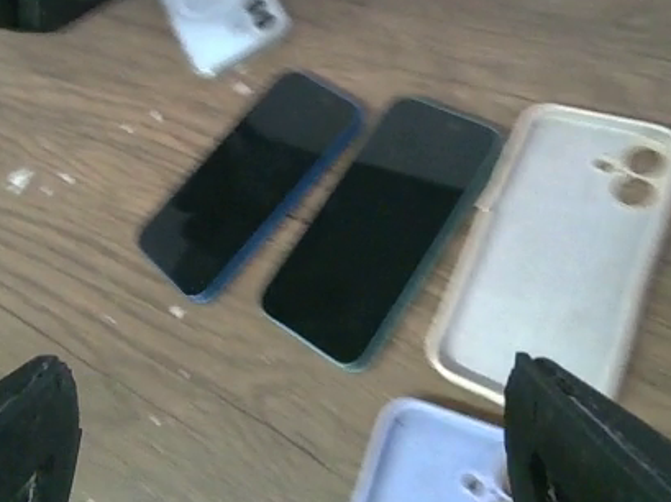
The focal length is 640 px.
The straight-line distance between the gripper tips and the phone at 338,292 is 23.4 centimetres.
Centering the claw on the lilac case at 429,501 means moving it 5.9 centimetres to the right and 17.3 centimetres down.
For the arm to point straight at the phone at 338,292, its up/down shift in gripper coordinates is 12.5 centimetres down.
